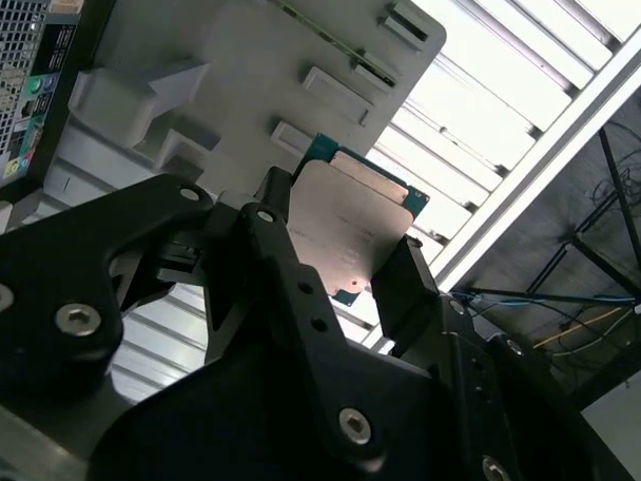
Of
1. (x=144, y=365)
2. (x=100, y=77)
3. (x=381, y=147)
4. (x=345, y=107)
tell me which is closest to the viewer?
(x=100, y=77)

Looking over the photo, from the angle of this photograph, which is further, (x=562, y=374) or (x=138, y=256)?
(x=562, y=374)

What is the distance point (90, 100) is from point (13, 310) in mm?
168

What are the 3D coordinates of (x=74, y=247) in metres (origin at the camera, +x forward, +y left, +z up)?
(0.073, 0.044, -0.001)

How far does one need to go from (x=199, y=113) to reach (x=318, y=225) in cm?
23.2

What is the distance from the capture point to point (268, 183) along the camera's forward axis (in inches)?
5.25

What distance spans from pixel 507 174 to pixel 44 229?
0.366m

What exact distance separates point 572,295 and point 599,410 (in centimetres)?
37.0

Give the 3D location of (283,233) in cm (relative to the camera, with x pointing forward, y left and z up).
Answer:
(10.4, 0.9, 0.2)

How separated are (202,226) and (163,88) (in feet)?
0.536

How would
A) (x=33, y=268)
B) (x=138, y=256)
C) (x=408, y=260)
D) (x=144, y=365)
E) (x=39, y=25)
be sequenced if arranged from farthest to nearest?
(x=144, y=365)
(x=39, y=25)
(x=408, y=260)
(x=138, y=256)
(x=33, y=268)

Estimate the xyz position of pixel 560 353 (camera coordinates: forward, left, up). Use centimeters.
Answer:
(153.9, -88.4, -41.8)

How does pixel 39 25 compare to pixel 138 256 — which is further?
pixel 39 25

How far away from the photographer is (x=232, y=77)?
0.319m

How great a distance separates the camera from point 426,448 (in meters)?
0.072

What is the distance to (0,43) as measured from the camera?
8.98 inches

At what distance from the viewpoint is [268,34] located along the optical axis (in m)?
0.305

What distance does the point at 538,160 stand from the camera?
1.174 ft

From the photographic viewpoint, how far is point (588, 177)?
1.231 m

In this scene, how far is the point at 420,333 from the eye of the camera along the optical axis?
0.116 m

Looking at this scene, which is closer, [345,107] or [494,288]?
[345,107]

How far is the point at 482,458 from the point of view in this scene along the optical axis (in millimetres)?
67

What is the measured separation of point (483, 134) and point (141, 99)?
271 mm
